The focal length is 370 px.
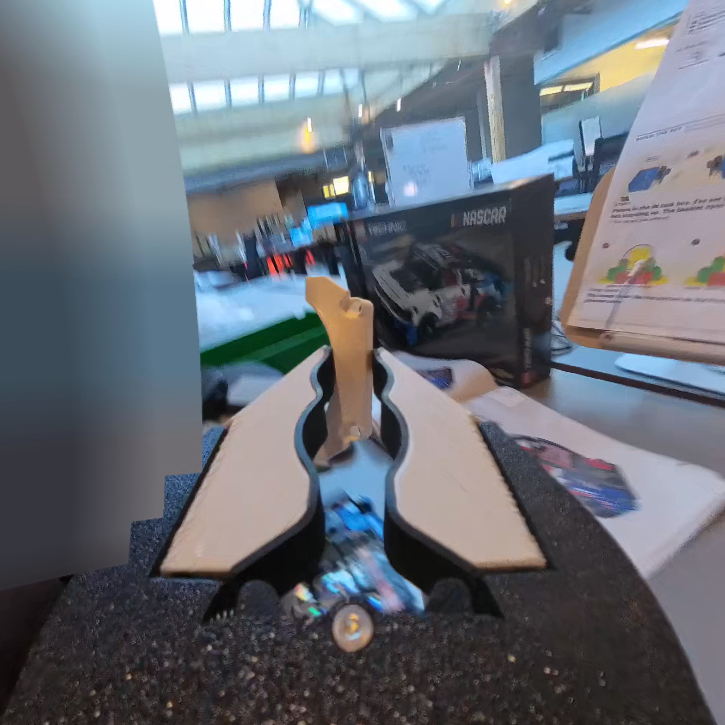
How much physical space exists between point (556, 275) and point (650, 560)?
0.919m

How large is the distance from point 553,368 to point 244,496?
1.913 feet

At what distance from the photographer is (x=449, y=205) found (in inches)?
19.93

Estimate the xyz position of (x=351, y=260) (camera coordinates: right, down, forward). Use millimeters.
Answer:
(-23, -212, 796)

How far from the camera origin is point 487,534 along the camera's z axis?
0.067 metres

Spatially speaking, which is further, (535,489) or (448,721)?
(535,489)

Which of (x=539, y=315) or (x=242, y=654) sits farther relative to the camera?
(x=539, y=315)

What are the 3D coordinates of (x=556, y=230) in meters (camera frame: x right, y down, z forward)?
(0.962, -0.651, 1.918)

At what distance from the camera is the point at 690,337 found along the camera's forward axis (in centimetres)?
39.6

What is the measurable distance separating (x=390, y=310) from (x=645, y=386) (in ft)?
1.388

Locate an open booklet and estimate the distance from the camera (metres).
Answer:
[585, 474], 0.355 metres

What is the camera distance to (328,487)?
1.384ft

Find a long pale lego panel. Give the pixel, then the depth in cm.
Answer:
(347, 330), 13.9 cm

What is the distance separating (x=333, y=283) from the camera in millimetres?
141

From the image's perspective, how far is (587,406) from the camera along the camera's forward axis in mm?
460

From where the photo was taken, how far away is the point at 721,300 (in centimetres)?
38.6

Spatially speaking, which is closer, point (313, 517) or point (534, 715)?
point (534, 715)

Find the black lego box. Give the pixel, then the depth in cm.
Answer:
(455, 273), 55.2 cm

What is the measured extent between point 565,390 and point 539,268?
0.165 m

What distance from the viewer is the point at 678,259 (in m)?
0.421
